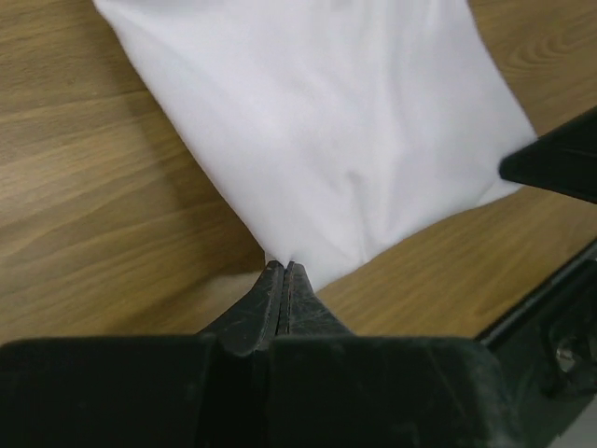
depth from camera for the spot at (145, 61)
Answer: ~155 millimeters
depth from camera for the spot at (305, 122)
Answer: ~190 millimeters
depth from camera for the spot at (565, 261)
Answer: ~337 millimeters
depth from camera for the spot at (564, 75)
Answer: ~322 millimeters
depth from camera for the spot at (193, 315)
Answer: ~182 millimeters
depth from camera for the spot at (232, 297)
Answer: ~191 millimeters
